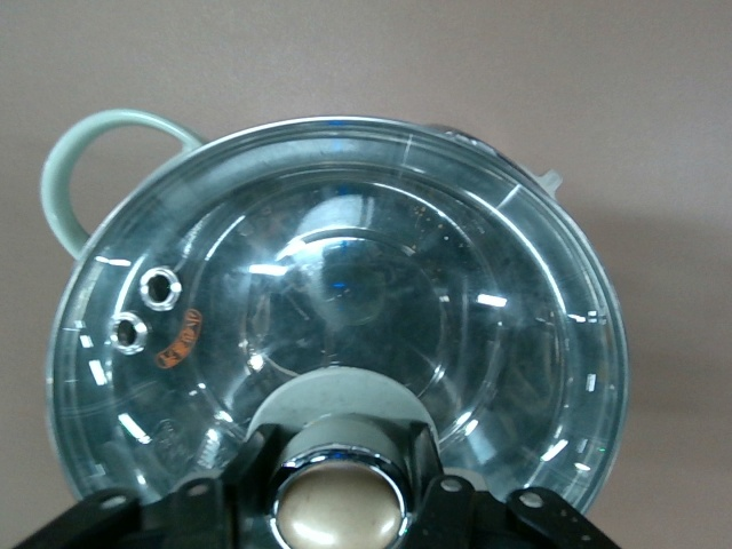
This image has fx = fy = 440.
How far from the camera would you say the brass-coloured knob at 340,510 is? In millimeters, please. 134
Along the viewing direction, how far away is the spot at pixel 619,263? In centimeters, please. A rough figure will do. 32
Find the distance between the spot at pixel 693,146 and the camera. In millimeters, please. 303
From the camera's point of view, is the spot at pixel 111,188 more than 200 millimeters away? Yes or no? yes
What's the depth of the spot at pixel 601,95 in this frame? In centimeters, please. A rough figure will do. 29
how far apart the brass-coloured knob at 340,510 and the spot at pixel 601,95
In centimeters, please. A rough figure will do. 30
